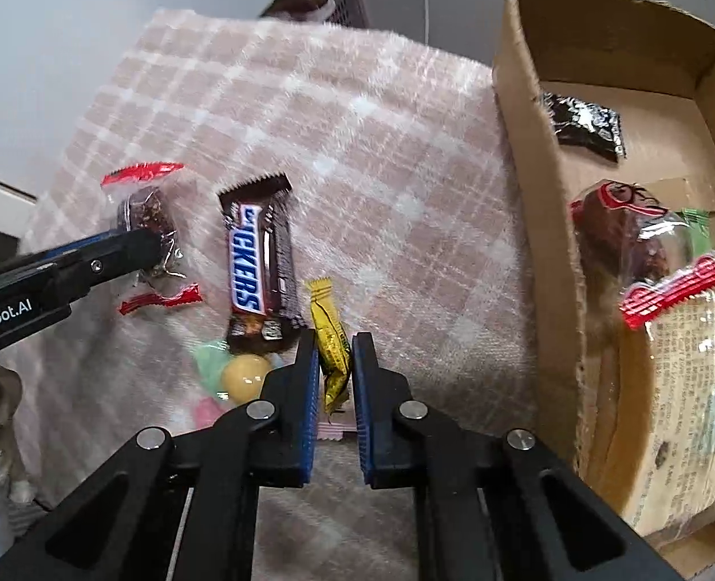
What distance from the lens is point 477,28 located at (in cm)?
49.0

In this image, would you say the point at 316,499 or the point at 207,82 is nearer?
the point at 316,499

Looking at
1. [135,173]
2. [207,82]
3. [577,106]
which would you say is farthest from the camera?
[207,82]

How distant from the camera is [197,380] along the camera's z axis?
16.4cm

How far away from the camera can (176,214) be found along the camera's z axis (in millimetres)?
179

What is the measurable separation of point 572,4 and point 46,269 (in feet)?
0.762

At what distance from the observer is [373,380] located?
9.7 cm

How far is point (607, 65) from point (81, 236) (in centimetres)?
35.2

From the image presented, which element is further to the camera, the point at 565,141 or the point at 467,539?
the point at 565,141

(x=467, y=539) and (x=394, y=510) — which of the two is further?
(x=394, y=510)

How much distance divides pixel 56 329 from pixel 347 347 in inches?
8.88

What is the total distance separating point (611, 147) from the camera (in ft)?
0.416

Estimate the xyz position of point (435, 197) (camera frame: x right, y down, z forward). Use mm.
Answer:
(36, -41, 153)

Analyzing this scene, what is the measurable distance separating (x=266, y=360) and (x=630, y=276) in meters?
0.146

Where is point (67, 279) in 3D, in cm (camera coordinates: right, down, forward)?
(-10.3, -0.1, 9.5)

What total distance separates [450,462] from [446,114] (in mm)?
154

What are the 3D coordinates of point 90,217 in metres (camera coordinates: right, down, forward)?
(-0.189, -0.047, 0.194)

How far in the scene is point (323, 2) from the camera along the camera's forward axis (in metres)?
0.468

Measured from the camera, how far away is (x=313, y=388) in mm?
94

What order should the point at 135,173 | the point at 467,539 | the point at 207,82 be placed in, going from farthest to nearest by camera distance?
the point at 207,82, the point at 135,173, the point at 467,539

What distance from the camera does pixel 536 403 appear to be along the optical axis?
0.134 metres

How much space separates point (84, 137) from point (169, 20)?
128 mm

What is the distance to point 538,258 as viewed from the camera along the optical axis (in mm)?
124
